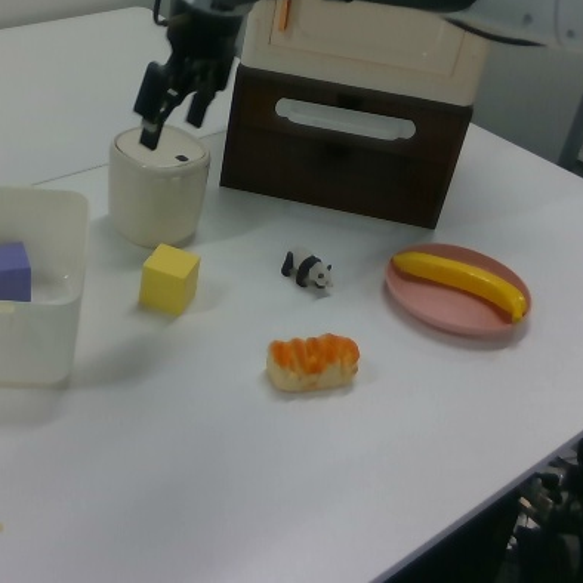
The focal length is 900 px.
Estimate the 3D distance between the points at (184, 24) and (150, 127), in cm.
11.9
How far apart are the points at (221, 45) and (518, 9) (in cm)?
34.3
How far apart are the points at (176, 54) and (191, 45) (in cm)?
2.1
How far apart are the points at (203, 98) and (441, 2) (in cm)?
41.1
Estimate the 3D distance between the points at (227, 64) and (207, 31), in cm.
11.0
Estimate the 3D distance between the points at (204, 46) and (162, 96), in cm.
6.8
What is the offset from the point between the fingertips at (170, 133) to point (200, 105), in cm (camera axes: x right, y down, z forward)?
3.5, -3.4, 1.5
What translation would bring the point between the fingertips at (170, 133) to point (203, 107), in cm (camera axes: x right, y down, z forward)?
3.8, -3.2, 1.3
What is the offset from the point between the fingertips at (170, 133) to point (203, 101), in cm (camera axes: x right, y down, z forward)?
3.8, -3.9, 1.0
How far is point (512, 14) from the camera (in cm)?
66.1
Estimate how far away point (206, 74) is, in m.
0.988
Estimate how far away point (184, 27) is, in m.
0.926
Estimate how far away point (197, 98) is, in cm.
104.9
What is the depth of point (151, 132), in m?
0.979
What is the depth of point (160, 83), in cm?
93.0
